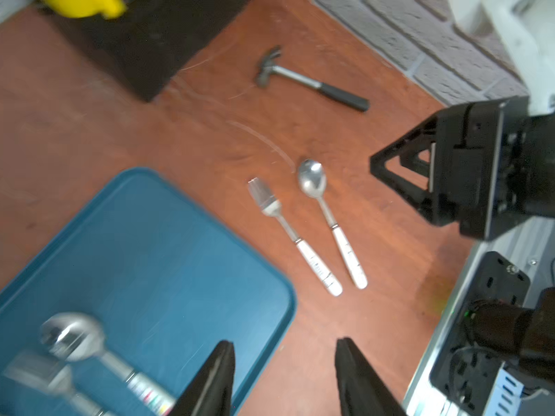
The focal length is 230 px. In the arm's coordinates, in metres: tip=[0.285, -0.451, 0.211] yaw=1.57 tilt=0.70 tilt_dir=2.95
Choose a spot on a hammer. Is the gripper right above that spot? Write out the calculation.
Hammer: at (270, 68)
Spot straight below the gripper: (264, 291)
Error right in the picture ≈ 0.005 m
Error up in the picture ≈ 0.295 m
Picture right, in the arm's axes = (cos(yaw), sin(yaw)) = (cos(1.57), sin(1.57)) = (0.001, 1.000)
Picture up, in the arm's axes = (-sin(yaw), cos(yaw)) = (-1.000, 0.001)
Move = error right * picture right + error up * picture up = 0.005 * (0.001, 1.000) + 0.295 * (-1.000, 0.001) = (-0.295, 0.005) m
Goal = tip + move = (0.285, -0.451) + (-0.295, 0.005) = (-0.010, -0.446) m
Distance to move = sqrt((-0.295)^2 + 0.005^2) = 0.295 m
Lined up (within 0.02 m)? 0.295 >= 0.02, so no
